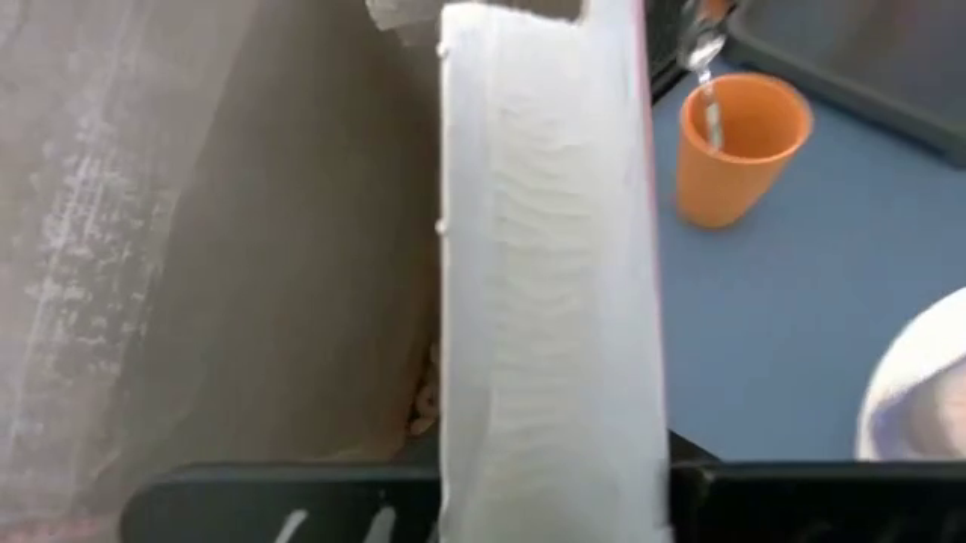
camera range to the orange cup at pixel [738, 145] = 37.2 cm
the orange cup at pixel [738, 145] real width = 8.1 cm
